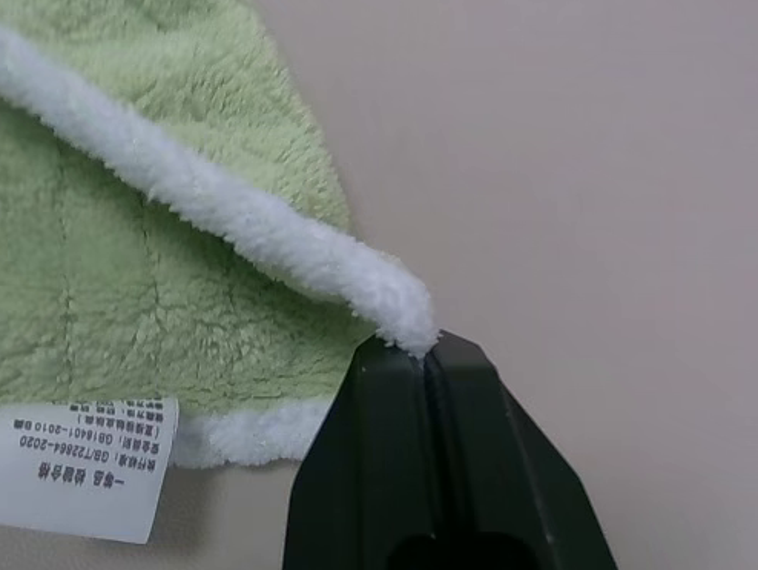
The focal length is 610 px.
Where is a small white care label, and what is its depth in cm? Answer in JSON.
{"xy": [69, 469], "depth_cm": 8.7}
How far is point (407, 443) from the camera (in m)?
0.066
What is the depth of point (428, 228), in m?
0.127
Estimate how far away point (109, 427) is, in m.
0.091
